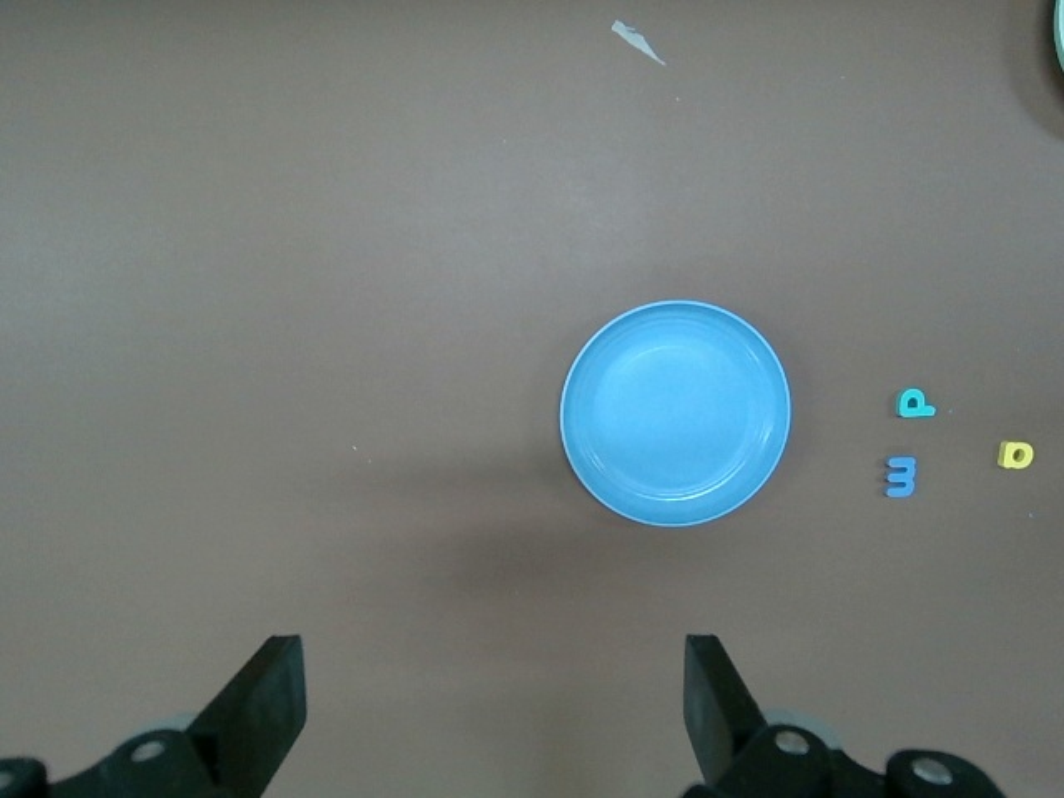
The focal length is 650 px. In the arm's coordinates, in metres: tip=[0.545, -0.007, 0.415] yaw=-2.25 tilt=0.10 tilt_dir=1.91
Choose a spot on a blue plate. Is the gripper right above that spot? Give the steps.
Blue plate: pixel (674, 394)
Spot straight below the gripper: (549, 396)
Offset right in the image ≈ 0.110 m
Offset up in the image ≈ 0.001 m
Image right, in the arm's axes = (cos(yaw), sin(yaw)) = (cos(-2.25), sin(-2.25)) = (-0.628, -0.778)
Image up, in the arm's axes = (-sin(yaw), cos(yaw)) = (0.778, -0.628)
Move = offset right · image right + offset up · image up = 0.110 · (-0.628, -0.778) + 0.001 · (0.778, -0.628) = (-0.068, -0.086) m
New position = tip + move = (0.545, -0.007) + (-0.068, -0.086) = (0.477, -0.093) m
Distance to move = √((-0.068)² + (-0.086)²) = 0.110 m
Lined up (within 0.02 m)? 0.110 ≥ 0.02, so no
